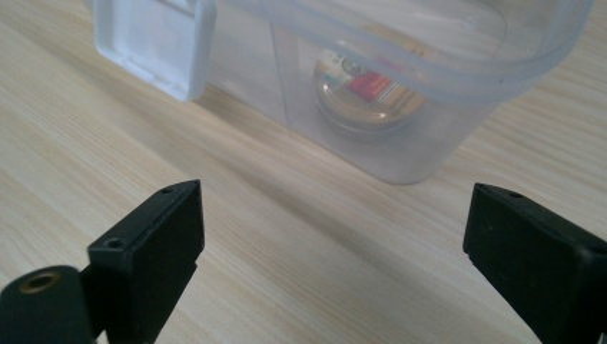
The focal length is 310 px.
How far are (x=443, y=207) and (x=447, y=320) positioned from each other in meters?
0.06

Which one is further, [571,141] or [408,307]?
[571,141]

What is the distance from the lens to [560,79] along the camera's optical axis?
214 mm

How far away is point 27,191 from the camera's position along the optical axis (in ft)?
0.63

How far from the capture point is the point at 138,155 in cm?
20.0

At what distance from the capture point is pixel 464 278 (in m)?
0.17

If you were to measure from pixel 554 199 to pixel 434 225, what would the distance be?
7.4 cm

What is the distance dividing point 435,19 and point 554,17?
0.09m

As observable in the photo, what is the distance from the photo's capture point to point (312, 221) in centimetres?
18.0

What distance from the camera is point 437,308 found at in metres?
0.16

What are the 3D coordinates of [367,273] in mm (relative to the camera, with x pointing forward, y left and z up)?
(168, -35, -55)

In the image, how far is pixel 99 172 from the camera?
0.20 meters

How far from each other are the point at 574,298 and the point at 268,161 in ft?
0.52

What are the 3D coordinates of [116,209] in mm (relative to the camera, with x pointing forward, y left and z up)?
(186, 112, -23)

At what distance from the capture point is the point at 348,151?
0.644 ft

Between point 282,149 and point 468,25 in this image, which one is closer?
point 282,149

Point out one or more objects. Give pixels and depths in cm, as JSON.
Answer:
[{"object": "wall", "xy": [368, 89], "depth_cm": 21.2}]
